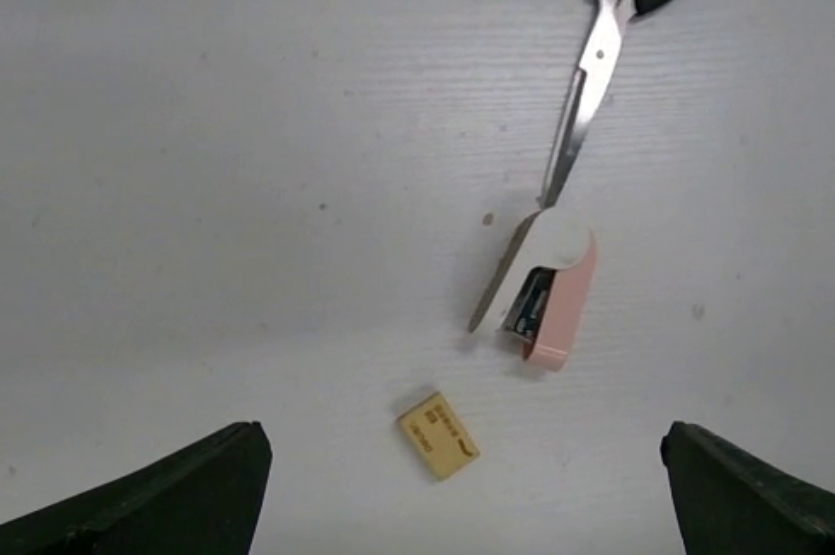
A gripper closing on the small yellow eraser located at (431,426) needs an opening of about 0.022 m.
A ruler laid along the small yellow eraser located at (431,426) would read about 0.032 m.
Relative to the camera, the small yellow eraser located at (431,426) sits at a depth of 0.282 m.
